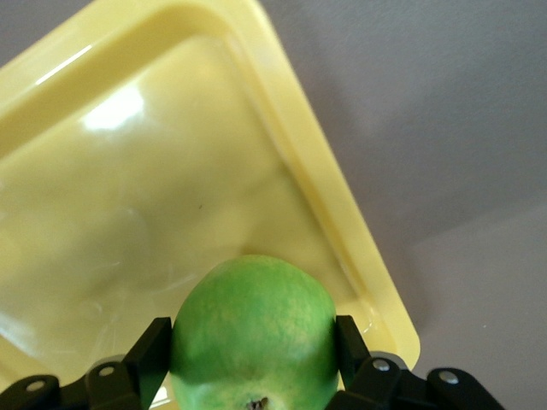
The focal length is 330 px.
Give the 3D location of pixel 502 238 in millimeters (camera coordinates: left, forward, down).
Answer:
(-141, 203, 20)

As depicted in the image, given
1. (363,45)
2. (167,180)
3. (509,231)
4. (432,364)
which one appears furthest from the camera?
(432,364)

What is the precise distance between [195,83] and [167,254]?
103 mm

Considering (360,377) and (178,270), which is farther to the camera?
(178,270)

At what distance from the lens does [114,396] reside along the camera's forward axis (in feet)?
0.306

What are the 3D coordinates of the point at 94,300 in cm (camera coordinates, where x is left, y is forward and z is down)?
(12.0, 21.8, 6.2)

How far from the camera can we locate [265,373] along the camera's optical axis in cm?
12.1

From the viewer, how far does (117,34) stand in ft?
0.421

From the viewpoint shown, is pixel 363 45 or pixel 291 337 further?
pixel 363 45

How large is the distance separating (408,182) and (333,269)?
0.067 metres

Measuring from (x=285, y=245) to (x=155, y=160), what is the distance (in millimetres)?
87

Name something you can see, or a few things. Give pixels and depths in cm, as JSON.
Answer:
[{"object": "apple", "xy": [254, 332], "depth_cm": 12.4}, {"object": "tray", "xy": [128, 197], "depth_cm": 18.4}]

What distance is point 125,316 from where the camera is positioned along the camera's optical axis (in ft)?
0.735

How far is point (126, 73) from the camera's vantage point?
152mm

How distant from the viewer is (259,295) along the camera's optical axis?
134 millimetres

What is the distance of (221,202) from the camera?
0.184 metres

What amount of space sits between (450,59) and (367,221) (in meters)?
0.094

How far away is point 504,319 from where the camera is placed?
23.3 cm
